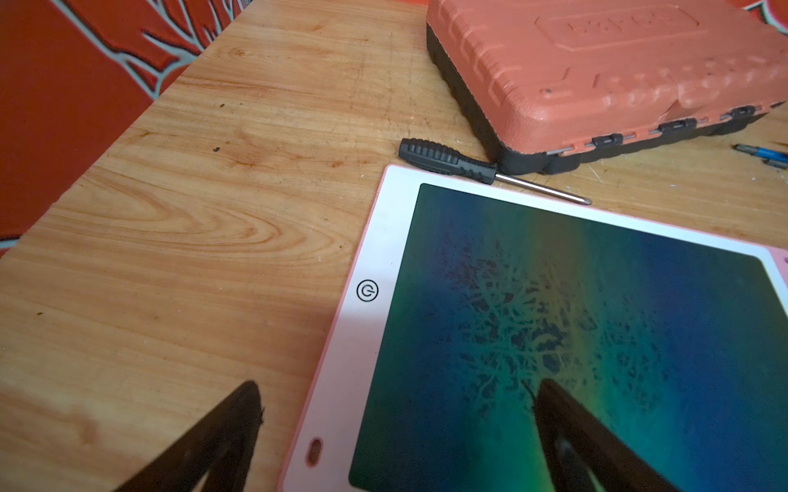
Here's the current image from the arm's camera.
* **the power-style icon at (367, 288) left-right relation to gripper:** left
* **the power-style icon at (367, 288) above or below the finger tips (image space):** above
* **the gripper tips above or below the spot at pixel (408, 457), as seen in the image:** above
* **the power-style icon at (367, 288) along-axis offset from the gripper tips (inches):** 3
